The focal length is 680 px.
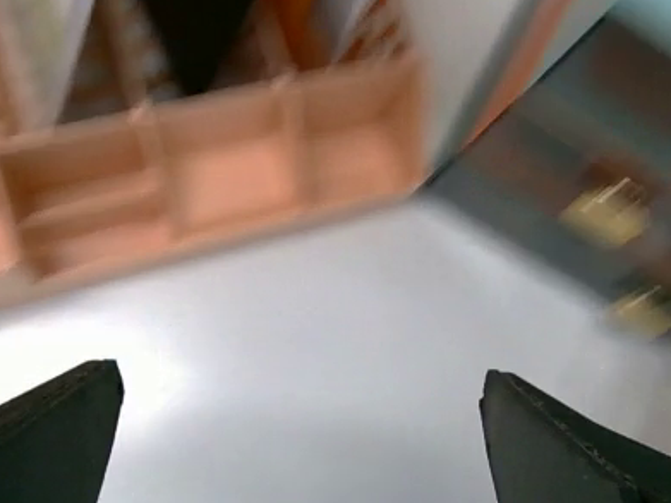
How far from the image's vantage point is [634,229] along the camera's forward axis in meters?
0.394

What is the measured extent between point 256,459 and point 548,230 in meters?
0.235

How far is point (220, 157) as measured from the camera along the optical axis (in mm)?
413

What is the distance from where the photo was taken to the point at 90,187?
391 mm

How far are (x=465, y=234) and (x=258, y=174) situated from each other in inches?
5.93

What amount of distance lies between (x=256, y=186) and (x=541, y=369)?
0.749 feet

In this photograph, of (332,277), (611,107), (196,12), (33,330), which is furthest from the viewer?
(332,277)

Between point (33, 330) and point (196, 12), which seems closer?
point (196, 12)

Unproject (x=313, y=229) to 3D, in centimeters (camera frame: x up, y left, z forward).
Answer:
(1.4, 1.5, 45.0)

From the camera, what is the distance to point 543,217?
1.403 feet

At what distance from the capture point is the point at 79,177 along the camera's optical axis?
0.379 m

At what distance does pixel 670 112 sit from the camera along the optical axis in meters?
0.306

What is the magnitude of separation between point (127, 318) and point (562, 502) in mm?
356

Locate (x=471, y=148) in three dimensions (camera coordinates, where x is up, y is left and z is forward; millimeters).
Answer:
(59, -79, 400)

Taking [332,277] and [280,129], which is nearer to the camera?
[280,129]

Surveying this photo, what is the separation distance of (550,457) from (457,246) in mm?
369

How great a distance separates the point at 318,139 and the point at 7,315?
22.0 centimetres

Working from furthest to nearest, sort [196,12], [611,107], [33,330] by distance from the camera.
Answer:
1. [33,330]
2. [196,12]
3. [611,107]

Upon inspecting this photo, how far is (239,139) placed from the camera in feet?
1.325

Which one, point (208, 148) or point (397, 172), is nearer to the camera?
point (208, 148)

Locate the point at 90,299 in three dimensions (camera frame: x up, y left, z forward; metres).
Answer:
(-0.030, 0.152, 0.412)

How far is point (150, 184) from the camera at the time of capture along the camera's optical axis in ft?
1.296

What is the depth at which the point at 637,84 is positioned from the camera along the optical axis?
0.980 ft
